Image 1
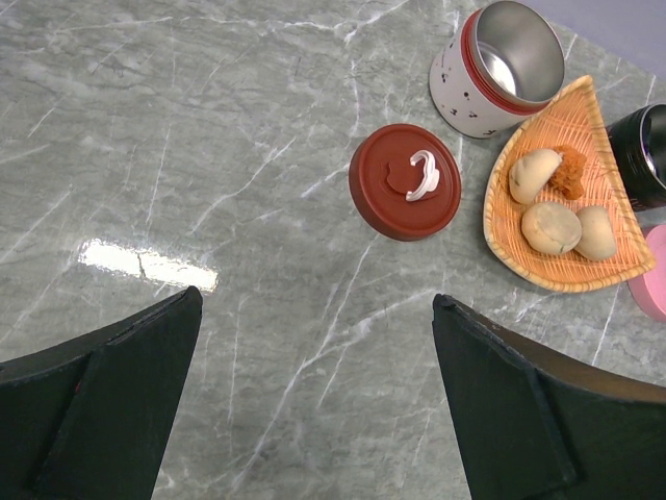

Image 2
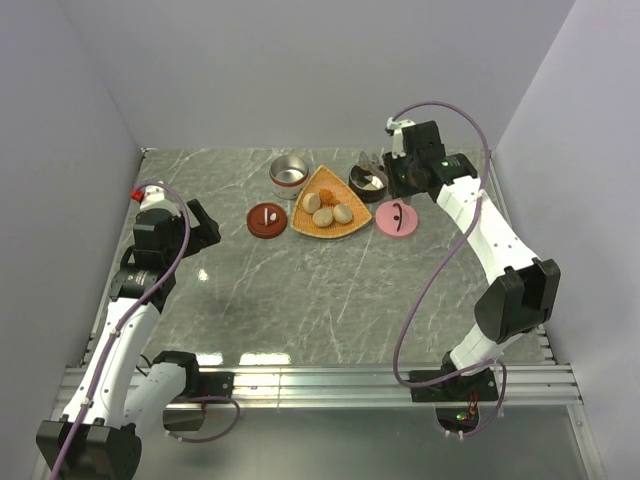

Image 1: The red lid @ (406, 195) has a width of 112 mm.
